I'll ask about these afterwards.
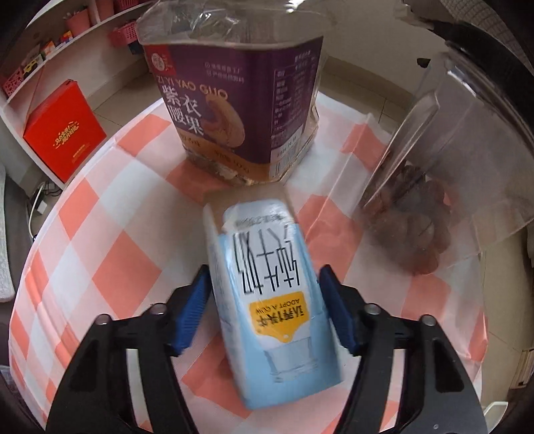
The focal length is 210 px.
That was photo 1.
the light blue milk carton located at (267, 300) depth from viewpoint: 4 in.
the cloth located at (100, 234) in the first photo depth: 6 in.
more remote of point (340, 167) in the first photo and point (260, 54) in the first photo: Point (340, 167) in the first photo.
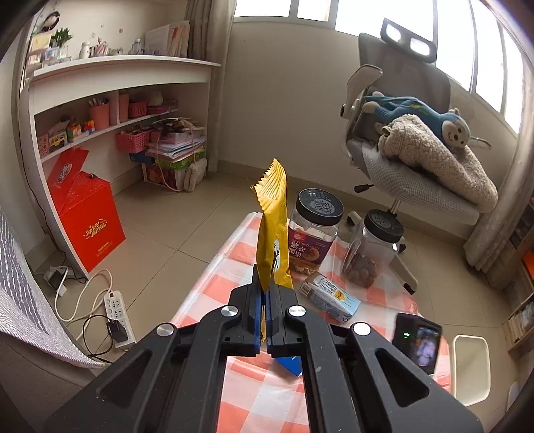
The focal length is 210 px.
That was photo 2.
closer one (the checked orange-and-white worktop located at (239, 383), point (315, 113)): The checked orange-and-white worktop located at (239, 383).
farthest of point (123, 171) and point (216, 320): Point (123, 171).
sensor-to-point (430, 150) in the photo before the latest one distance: 3 in.
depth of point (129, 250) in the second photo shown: 29 in.
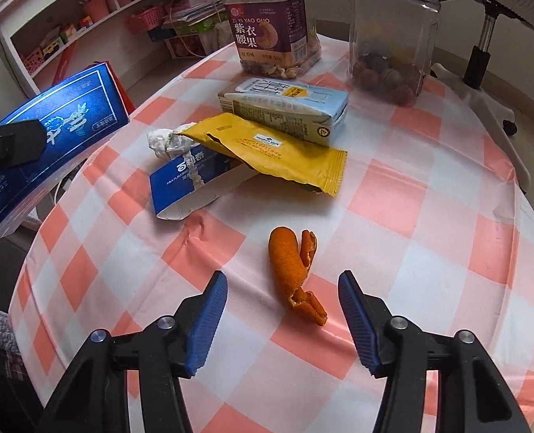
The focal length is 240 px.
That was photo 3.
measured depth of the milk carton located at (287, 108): 7 in.
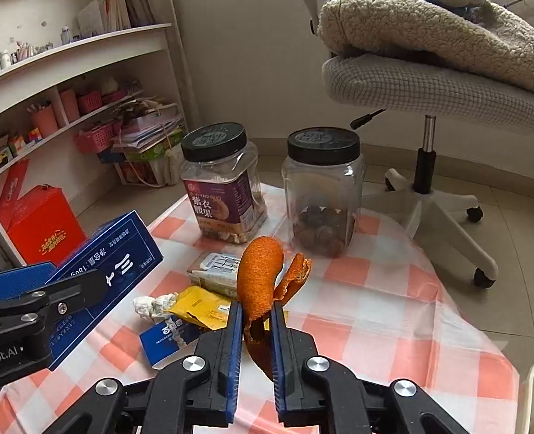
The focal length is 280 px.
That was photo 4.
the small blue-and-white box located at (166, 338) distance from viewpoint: 11 in.
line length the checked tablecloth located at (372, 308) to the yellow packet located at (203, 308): 8 in.
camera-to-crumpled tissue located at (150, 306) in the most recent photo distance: 12 in.
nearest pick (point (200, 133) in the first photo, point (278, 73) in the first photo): Point (278, 73) in the first photo.
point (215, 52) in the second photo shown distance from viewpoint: 33 in.
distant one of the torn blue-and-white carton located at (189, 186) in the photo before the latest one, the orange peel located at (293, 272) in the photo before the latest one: The torn blue-and-white carton.
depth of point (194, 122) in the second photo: 43 in.
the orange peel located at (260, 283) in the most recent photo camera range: 5 in.
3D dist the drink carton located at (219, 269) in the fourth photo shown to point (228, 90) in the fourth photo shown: 44 in.
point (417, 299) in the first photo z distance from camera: 5 in.
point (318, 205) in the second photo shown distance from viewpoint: 14 in.
